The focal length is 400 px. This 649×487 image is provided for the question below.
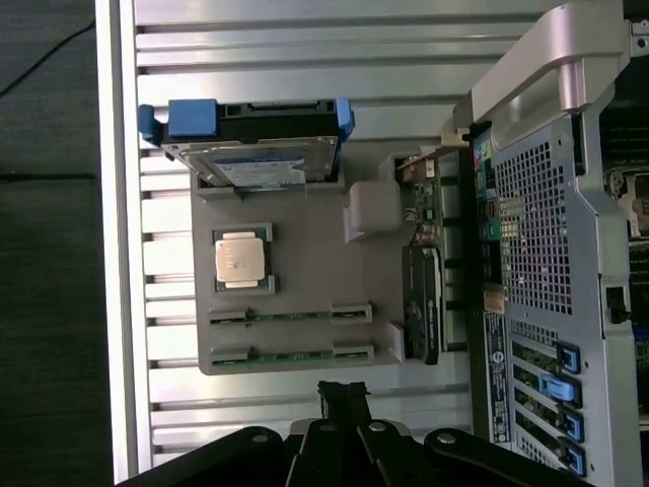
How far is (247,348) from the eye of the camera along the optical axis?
0.365 meters

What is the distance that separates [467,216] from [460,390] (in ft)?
0.538

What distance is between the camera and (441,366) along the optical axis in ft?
1.234

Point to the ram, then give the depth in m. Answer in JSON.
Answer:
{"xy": [289, 354], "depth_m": 0.365}

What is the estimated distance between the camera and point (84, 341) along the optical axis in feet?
3.895

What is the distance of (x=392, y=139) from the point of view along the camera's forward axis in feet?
1.260

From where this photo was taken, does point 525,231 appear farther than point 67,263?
No

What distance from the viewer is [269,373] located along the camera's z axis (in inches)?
14.63

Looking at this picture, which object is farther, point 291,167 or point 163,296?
point 163,296

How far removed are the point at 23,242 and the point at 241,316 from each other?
1.203 meters

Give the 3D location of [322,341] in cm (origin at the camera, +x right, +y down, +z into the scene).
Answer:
(-0.1, 8.6, 36.9)

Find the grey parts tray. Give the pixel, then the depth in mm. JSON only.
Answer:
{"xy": [304, 254], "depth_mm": 372}

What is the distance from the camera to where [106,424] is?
1.174 meters

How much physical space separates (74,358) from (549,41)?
4.511 ft

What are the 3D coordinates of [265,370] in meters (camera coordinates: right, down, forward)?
(-0.054, 0.114, 0.370)

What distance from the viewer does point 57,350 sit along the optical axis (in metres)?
1.187

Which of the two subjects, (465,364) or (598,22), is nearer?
(598,22)

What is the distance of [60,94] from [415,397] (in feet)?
4.554

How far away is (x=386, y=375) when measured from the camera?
14.73 inches
